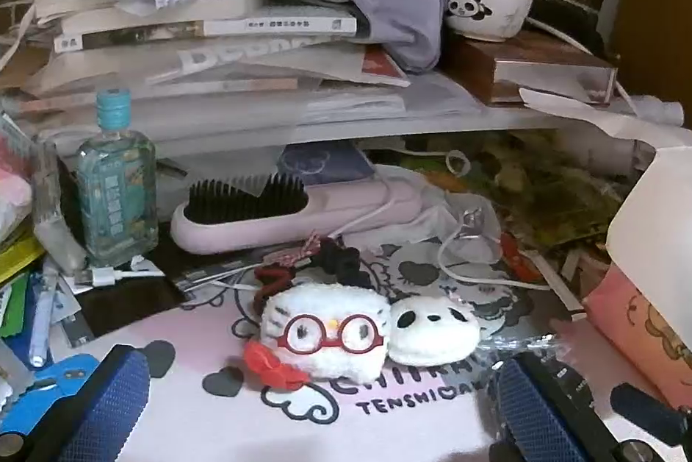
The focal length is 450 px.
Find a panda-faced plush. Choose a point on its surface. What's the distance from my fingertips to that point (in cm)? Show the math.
Where the fingertips would meet: at (317, 345), depth ≈ 13.1 cm
Panda-faced plush: at (435, 331), depth ≈ 23.5 cm
Ahead = object depth − fingertip depth = 23.5 − 13.1 = 10.4 cm
Right of the fingertips ≈ 6.3 cm
Down from the fingertips ≈ 2.1 cm
Distance = √(ahead² + right² + down²) = √(10.4² + 6.3² + 2.1²) = 12.3 cm
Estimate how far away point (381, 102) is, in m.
0.339
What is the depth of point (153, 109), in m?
0.305
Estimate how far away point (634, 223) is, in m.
0.224
